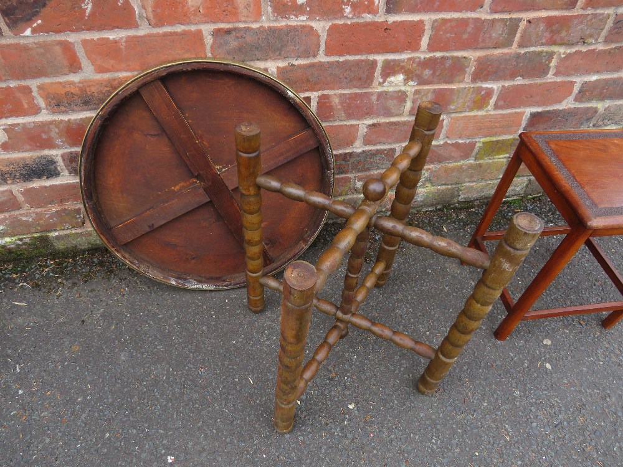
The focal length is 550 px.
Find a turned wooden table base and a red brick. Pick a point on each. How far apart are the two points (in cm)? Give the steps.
Turned wooden table base: at (357, 244), depth ≈ 97.3 cm
Red brick: at (142, 50), depth ≈ 99.5 cm
Offset in the image plane ≈ 52.4 cm
Depth offset = 99.5 − 97.3 = 2.2 cm
Distance = √(offset in the image plane² + depth offset²) = √(52.4² + 2.2²) = 52.4 cm
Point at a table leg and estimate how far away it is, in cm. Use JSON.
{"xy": [542, 280], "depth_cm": 103.9}
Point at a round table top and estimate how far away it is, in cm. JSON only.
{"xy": [195, 172], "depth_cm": 109.6}
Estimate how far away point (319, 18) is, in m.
1.021
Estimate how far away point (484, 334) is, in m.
1.194
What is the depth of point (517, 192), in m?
1.515
